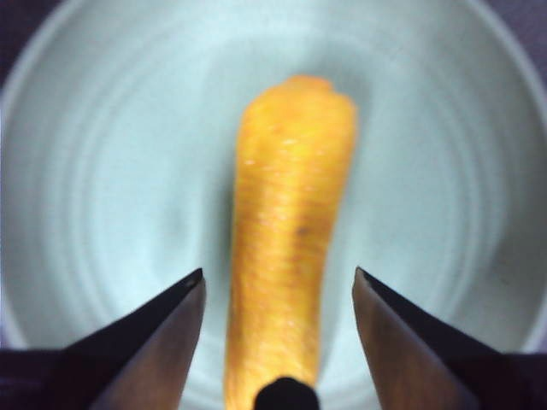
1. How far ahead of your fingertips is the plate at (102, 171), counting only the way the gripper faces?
2.9 cm
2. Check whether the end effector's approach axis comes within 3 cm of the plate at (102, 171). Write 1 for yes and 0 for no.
0
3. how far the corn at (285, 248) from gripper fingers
2.0 cm
